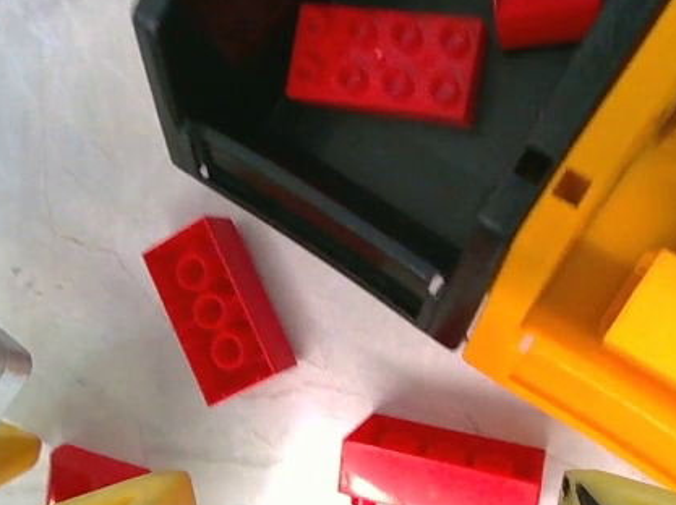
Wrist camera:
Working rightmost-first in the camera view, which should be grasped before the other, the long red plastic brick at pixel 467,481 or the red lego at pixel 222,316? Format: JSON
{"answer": "the long red plastic brick"}

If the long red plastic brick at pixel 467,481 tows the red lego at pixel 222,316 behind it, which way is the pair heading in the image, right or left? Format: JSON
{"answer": "right"}

